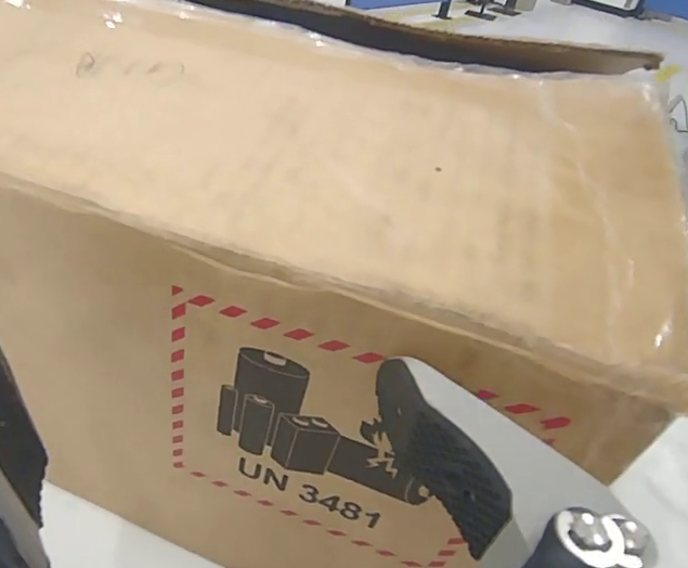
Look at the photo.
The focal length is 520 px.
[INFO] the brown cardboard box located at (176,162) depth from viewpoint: 132 millimeters
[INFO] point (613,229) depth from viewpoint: 143 millimeters
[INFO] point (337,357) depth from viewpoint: 125 millimeters
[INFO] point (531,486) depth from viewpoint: 87 millimeters
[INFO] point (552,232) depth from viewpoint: 131 millimeters
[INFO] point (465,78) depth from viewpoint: 173 millimeters
